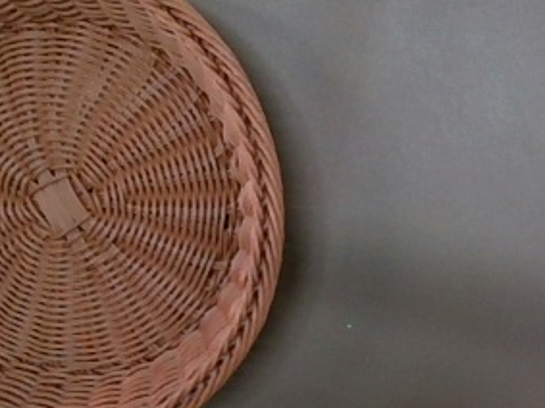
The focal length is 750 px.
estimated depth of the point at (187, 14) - 41.9 cm
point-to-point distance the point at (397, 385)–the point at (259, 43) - 22.6 cm
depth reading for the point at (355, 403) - 46.5 cm
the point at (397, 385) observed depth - 45.8 cm
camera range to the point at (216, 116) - 46.2 cm
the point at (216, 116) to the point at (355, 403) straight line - 19.6 cm
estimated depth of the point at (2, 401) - 48.8 cm
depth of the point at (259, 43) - 46.8 cm
